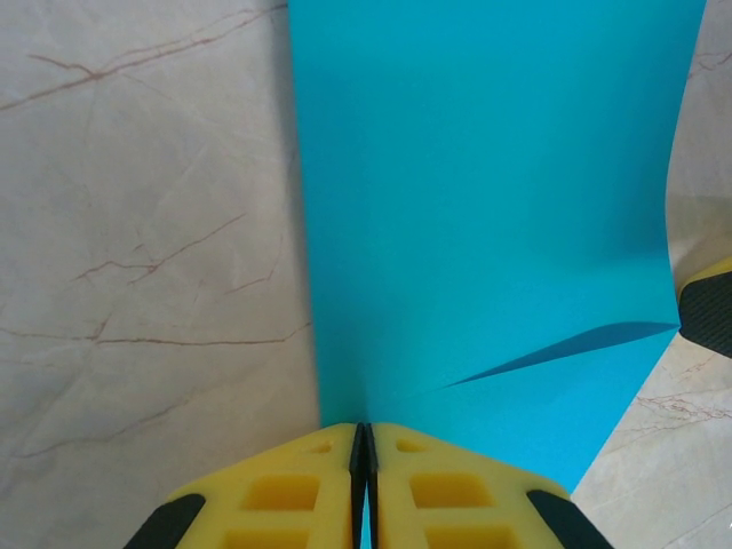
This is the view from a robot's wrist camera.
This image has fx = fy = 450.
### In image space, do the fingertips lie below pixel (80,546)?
no

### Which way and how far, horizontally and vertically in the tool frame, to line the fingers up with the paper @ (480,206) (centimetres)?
right by 2.4 cm / up by 4.5 cm

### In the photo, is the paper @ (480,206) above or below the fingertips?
above

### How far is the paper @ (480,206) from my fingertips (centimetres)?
5.5 cm

